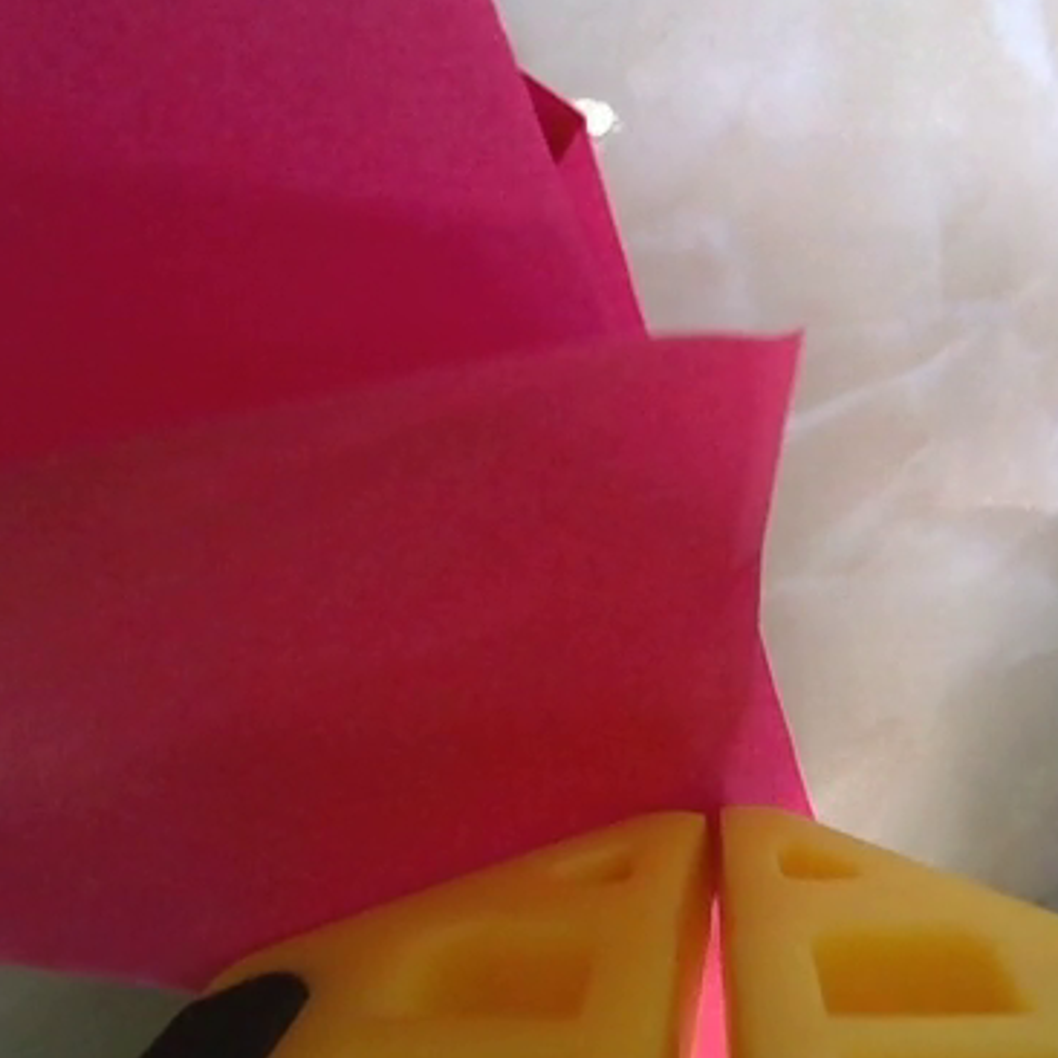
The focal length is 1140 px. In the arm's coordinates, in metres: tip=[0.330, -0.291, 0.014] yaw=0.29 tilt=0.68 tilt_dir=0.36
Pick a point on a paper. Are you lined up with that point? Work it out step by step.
Paper: pixel (169, 319)
Where the gripper would land if lowered straight down: (705, 858)
Offset right in the picture ≈ -0.033 m
Offset up in the picture ≈ 0.053 m
Picture right, in the arm's axes = (cos(yaw), sin(yaw)) = (cos(0.29), sin(0.29)) = (0.958, 0.286)
Picture up, in the arm's axes = (-sin(yaw), cos(yaw)) = (-0.286, 0.958)
Move = offset right × picture right + offset up × picture up = -0.033 × (0.958, 0.286) + 0.053 × (-0.286, 0.958) = (-0.047, 0.041) m
New position = tip + move = (0.330, -0.291) + (-0.047, 0.041) = (0.283, -0.250) m
Length of the move = √((-0.047)² + 0.041²) = 0.062 m
Lined up (within 0.02 m)? 0.062 ≥ 0.02, so no
